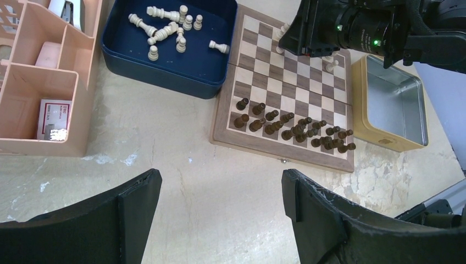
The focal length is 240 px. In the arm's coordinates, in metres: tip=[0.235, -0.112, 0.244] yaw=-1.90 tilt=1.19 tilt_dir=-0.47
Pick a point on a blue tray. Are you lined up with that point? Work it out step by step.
Blue tray: pixel (187, 64)
Going straight down, the gripper lands at: (177, 198)
Gap right in the picture ≈ -0.005 m, ignoring height (the point only appears right of the landing spot because of the viewpoint)
Gap up in the picture ≈ 0.227 m
Picture right, in the arm's axes = (cos(yaw), sin(yaw)) = (cos(-1.90), sin(-1.90)) = (-0.323, -0.946)
Picture up, in the arm's axes = (-sin(yaw), cos(yaw)) = (0.946, -0.323)
Move = gap right × picture right + gap up × picture up = -0.005 × (-0.323, -0.946) + 0.227 × (0.946, -0.323) = (0.216, -0.069) m
Goal = tip + move = (0.235, -0.112) + (0.216, -0.069) = (0.451, -0.181) m
Length of the move = √(0.216² + (-0.069)²) = 0.227 m
Lined up (within 0.02 m)? 0.227 ≥ 0.02, so no
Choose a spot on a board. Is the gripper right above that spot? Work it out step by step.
Board: pixel (285, 81)
Going straight down, the gripper lands at: (177, 198)
Gap right in the picture ≈ 0.181 m
Gap up in the picture ≈ 0.221 m
Picture right, in the arm's axes = (cos(yaw), sin(yaw)) = (cos(-1.90), sin(-1.90)) = (-0.323, -0.946)
Picture up, in the arm's axes = (-sin(yaw), cos(yaw)) = (0.946, -0.323)
Move = gap right × picture right + gap up × picture up = 0.181 × (-0.323, -0.946) + 0.221 × (0.946, -0.323) = (0.151, -0.243) m
Goal = tip + move = (0.235, -0.112) + (0.151, -0.243) = (0.386, -0.355) m
Length of the move = √(0.151² + (-0.243)²) = 0.286 m
Lined up (within 0.02 m)? 0.286 ≥ 0.02, so no
